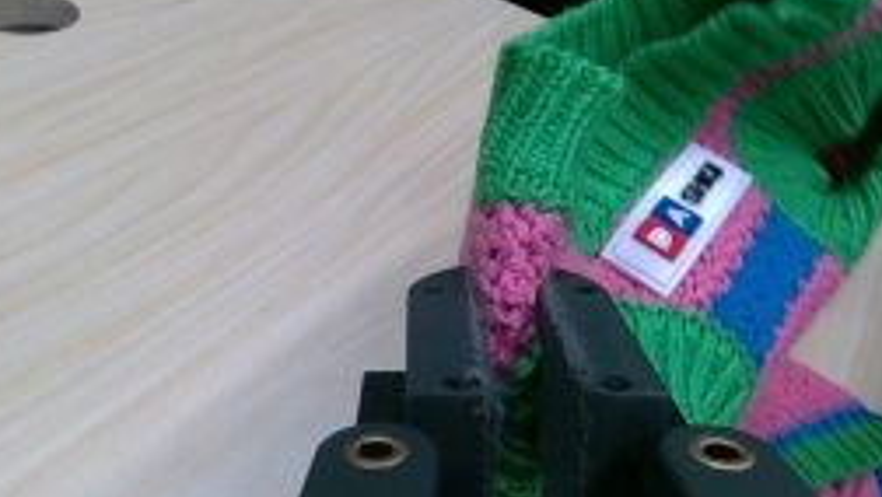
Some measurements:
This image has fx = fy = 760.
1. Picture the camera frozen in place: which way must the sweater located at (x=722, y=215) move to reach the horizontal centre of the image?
Left.
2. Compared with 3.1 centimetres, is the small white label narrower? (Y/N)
Y.
